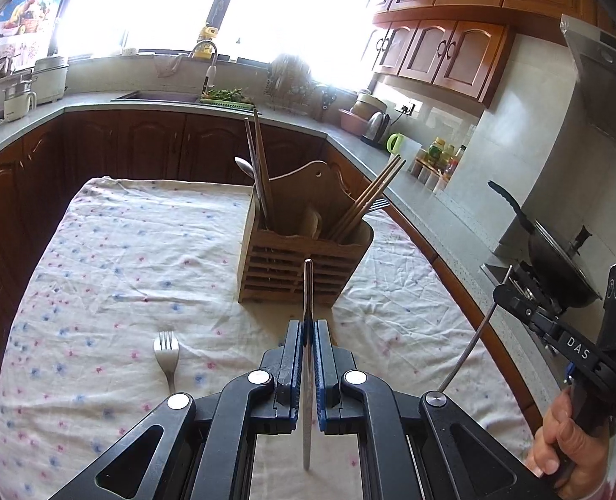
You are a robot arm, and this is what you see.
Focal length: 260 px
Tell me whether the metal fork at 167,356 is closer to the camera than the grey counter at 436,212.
yes

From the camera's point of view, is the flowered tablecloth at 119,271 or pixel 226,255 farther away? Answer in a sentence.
Checking pixel 226,255 against the flowered tablecloth at 119,271, the farther from the camera turns out to be pixel 226,255.

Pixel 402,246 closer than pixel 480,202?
yes

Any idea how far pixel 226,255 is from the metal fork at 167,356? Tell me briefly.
Straight-line distance, pixel 226,255 to the metal fork at 167,356: 0.197m.

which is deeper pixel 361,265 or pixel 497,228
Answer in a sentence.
In this photo, of pixel 361,265 and pixel 497,228, the more distant one is pixel 497,228.

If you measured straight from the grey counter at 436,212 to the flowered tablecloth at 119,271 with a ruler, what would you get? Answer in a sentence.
The real-world distance between the grey counter at 436,212 and the flowered tablecloth at 119,271 is approximately 0.875m.

